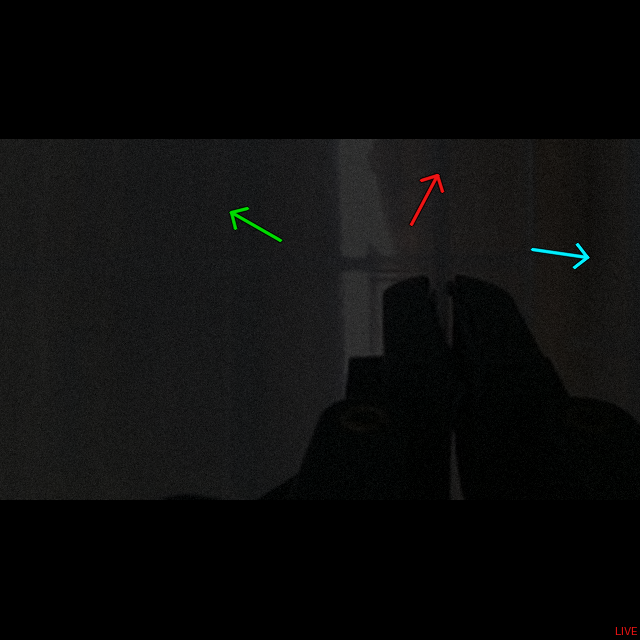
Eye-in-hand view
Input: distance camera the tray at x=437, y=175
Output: About 26.7 centimeters.
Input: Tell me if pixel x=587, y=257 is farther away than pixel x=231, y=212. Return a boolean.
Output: False
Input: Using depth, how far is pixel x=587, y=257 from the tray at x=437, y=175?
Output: About 7.8 centimeters.
